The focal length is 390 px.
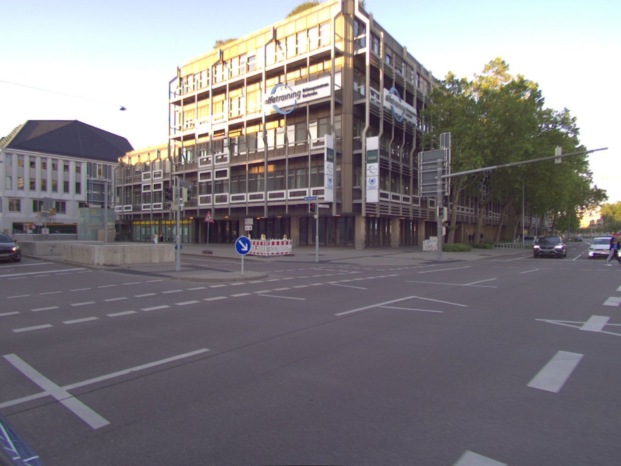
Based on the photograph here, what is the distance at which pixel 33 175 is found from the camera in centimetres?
5821

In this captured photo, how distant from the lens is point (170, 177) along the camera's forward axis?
44457 millimetres

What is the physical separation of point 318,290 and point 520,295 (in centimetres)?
500

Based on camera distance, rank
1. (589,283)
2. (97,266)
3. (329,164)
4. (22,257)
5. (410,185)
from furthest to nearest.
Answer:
1. (410,185)
2. (329,164)
3. (22,257)
4. (97,266)
5. (589,283)

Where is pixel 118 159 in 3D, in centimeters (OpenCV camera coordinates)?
(-2878, -1070, 5770)

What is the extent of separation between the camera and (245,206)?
37.2 metres

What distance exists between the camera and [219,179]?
129 feet

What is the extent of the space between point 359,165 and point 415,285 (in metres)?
23.1

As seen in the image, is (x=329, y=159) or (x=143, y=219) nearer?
(x=329, y=159)

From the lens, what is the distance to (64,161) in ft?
201

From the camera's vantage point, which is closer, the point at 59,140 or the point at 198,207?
the point at 198,207

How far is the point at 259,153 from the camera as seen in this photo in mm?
37588

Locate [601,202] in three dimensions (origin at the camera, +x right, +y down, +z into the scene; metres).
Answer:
(58.94, -6.01, 79.09)

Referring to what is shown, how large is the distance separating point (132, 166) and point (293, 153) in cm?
3286

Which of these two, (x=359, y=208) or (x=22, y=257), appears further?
(x=359, y=208)

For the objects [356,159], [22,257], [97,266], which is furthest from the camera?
[356,159]

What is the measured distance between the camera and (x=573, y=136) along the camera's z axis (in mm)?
48528

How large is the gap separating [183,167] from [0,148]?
37.4m

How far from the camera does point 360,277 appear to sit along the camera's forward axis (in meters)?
13.5

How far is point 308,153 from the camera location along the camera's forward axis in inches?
1287

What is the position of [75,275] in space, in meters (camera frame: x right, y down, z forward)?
(-8.26, 1.45, 13.51)

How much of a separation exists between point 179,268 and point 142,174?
1668 inches

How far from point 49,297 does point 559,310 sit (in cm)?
1107
